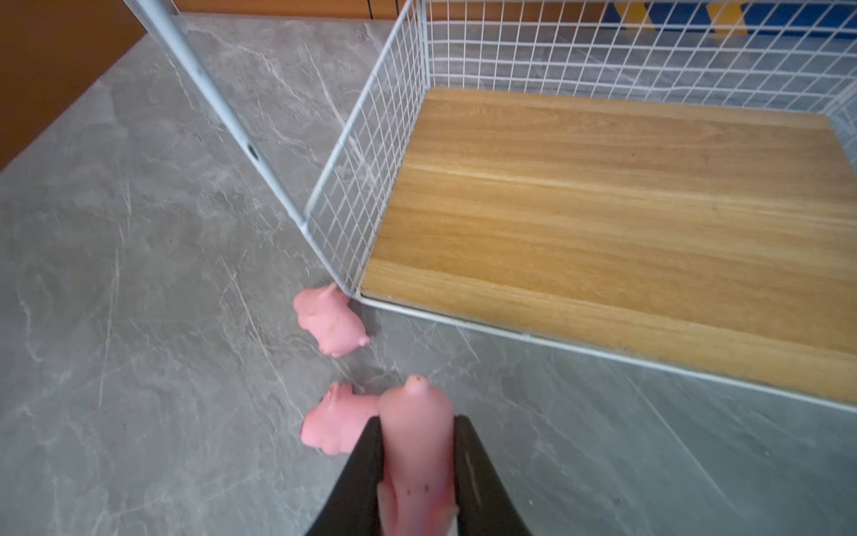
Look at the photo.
Query: From end to end, how long is the small pale pink plastic pig at (326, 315) (cm)? Just the number.
Result: 4.0
Query: distance from camera to the small pale pink plastic pig at (326, 315) (cm)? Just the number.
Result: 16.7
